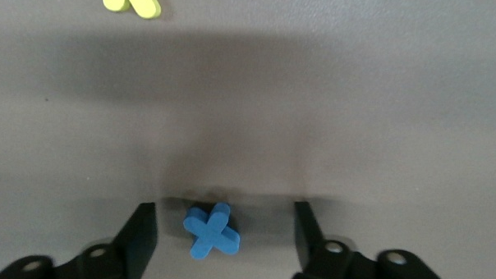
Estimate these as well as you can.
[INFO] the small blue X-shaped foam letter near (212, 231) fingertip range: 16 millimeters
